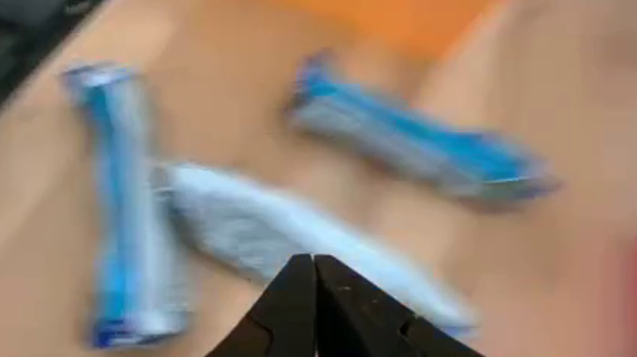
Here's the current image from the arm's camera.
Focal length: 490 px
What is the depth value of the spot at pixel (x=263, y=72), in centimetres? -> 26.5 centimetres
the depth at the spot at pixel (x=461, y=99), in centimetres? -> 28.8 centimetres
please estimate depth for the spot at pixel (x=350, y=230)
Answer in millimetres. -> 228 millimetres
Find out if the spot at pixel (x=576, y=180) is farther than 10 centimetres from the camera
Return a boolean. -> True
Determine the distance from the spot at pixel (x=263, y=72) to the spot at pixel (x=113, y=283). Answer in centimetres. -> 14.2 centimetres
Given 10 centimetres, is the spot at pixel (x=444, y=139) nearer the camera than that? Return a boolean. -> False
